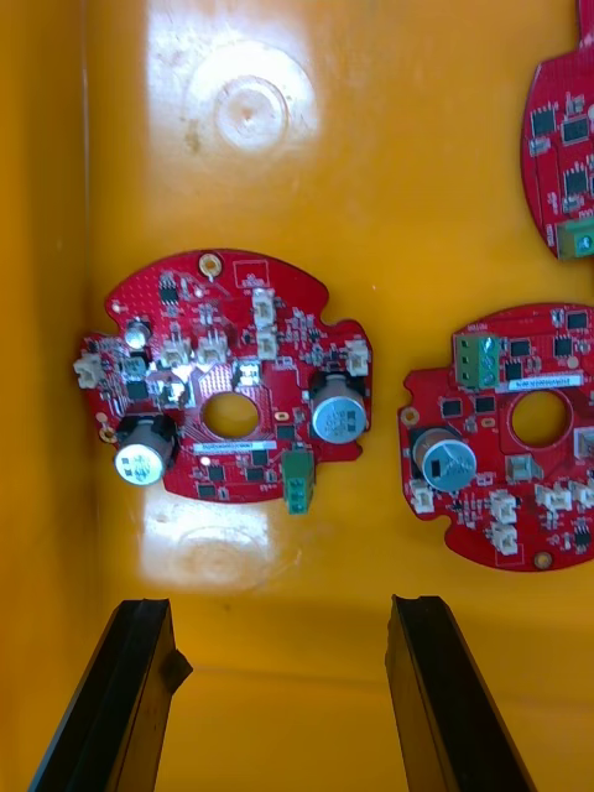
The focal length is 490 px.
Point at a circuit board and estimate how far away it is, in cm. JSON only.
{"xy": [458, 443], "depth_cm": 14.2}
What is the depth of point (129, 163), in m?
0.143
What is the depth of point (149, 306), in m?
0.142
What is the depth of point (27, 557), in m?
0.138
